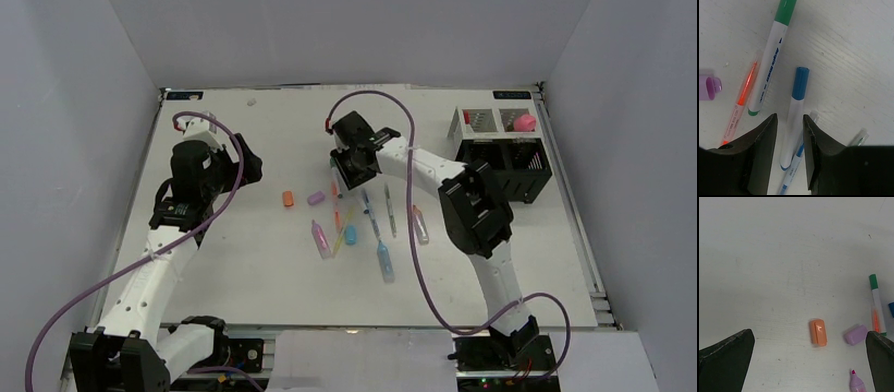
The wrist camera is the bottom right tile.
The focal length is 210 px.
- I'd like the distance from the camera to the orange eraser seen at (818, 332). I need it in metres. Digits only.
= 0.341
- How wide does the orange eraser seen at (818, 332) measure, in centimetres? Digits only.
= 2.6
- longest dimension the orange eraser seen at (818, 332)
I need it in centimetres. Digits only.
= 4.4
